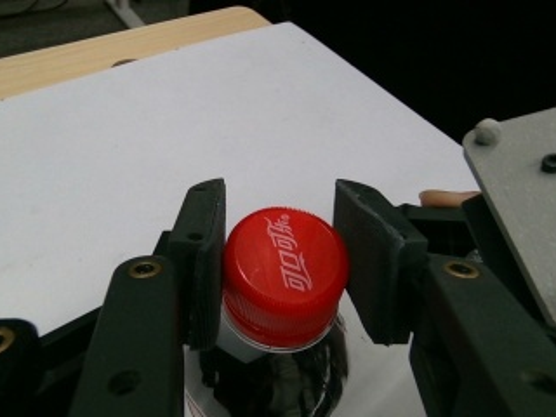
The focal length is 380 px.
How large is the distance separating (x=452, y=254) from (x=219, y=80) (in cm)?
34.2

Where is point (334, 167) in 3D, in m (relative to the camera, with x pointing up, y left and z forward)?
(0.041, -0.055, 0.381)

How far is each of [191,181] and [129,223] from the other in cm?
6.6

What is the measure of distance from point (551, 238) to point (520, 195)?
0.038 feet

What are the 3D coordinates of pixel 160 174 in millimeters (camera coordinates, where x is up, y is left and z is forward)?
(30, 103, 325)

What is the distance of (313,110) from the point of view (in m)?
0.426

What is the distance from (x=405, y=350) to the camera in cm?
28.6

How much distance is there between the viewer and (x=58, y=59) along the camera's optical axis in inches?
15.87

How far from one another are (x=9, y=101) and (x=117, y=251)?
0.624 feet

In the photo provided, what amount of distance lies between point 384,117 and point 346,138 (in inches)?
2.81

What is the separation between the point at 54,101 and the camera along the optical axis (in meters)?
0.344

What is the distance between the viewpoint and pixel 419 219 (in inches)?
5.82

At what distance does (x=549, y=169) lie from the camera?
0.088 m

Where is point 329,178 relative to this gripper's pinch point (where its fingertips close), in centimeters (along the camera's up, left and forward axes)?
(3.2, -4.6, 25.9)

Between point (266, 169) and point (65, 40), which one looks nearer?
point (266, 169)

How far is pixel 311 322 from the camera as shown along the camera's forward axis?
0.085 meters

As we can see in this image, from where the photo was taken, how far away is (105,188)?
0.998ft

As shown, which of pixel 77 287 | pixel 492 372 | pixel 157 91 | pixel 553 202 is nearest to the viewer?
pixel 492 372

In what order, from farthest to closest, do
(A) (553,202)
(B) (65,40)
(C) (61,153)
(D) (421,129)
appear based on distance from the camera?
1. (B) (65,40)
2. (D) (421,129)
3. (C) (61,153)
4. (A) (553,202)

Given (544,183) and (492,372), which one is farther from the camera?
(544,183)

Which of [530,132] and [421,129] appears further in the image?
[421,129]

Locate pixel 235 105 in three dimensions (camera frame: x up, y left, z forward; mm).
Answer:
(110, 46, 400)

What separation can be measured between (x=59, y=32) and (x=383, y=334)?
1604 millimetres

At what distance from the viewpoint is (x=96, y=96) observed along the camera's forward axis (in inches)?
14.17

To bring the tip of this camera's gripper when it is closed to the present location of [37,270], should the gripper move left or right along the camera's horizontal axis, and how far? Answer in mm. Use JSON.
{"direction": "left", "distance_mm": 172}

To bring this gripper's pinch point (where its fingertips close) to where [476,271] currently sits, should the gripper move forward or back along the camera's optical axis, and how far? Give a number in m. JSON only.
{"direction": "back", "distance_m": 0.038}

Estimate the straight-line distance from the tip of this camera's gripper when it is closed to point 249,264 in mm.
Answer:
28
